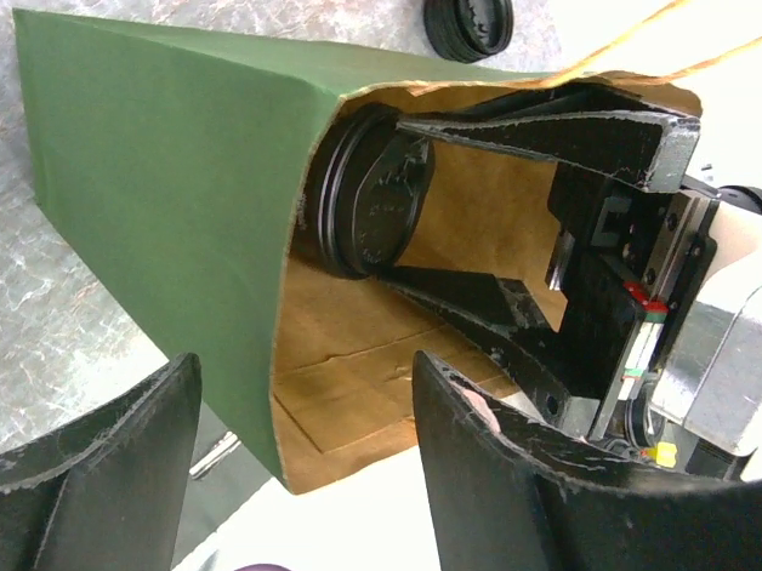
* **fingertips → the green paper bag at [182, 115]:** 76 millimeters
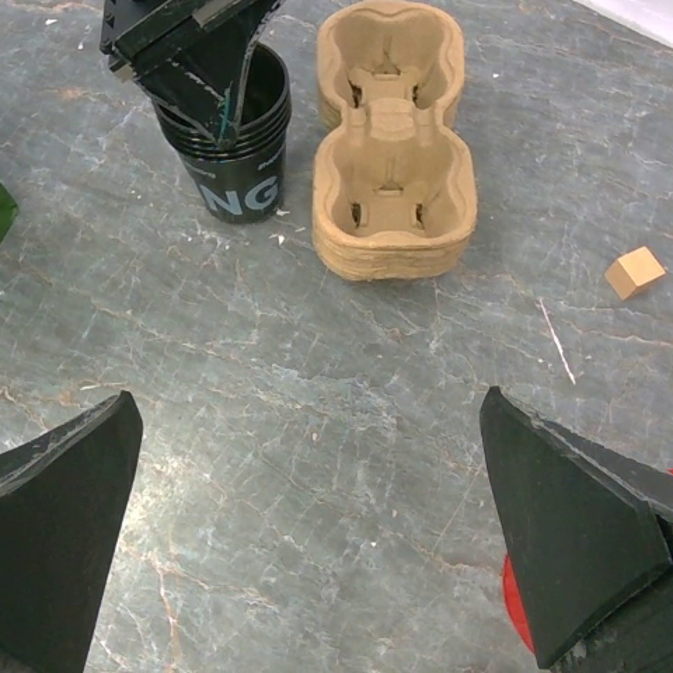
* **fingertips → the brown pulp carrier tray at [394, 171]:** 320 millimeters
